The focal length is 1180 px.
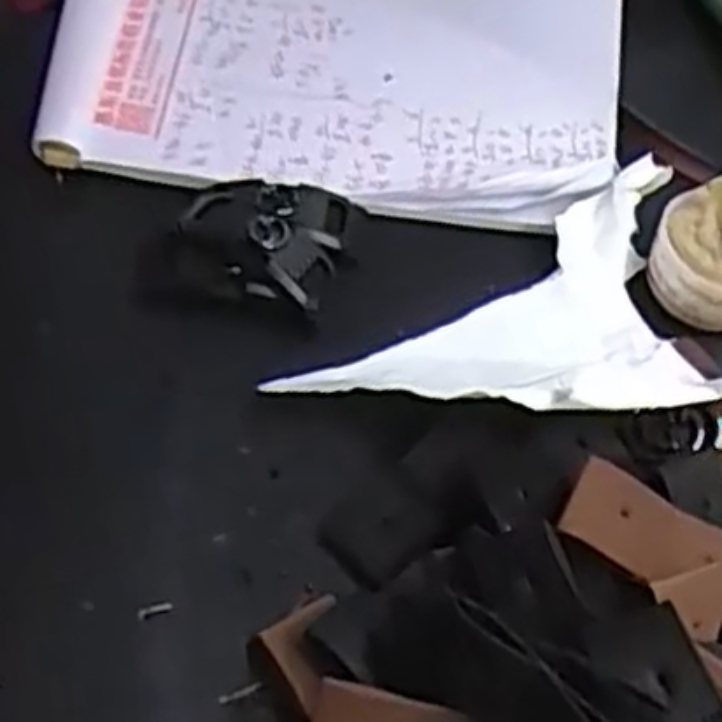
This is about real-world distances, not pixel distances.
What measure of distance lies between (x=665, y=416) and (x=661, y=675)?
10.8 centimetres

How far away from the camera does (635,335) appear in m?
0.422

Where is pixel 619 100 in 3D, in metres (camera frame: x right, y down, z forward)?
(0.101, -0.101, 0.457)

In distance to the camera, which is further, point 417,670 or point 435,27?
point 435,27

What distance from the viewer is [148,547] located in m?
0.375

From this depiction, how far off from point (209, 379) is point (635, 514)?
150 mm

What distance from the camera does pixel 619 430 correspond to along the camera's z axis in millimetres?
380

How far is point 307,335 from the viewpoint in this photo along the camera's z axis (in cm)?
40.9

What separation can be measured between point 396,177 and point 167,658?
0.643 ft

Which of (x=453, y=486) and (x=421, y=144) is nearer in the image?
(x=453, y=486)

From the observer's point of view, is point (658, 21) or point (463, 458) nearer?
point (463, 458)

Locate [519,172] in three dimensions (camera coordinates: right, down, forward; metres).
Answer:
(0.060, -0.071, 0.443)

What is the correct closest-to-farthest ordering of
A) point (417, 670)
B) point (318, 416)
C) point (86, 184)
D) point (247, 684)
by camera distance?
1. point (417, 670)
2. point (247, 684)
3. point (318, 416)
4. point (86, 184)

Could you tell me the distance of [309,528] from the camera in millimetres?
375

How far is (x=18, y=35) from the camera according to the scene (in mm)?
489

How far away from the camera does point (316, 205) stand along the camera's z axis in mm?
433

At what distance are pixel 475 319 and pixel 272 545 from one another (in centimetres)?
11.2

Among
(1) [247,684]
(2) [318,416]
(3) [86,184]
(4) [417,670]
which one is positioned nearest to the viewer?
(4) [417,670]

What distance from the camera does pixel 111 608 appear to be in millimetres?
361

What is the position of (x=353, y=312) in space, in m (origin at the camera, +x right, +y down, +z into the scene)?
(-0.003, -0.017, 0.415)

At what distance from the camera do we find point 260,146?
1.481 ft

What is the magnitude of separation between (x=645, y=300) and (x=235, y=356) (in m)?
0.149

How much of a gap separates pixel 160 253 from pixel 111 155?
6.0cm
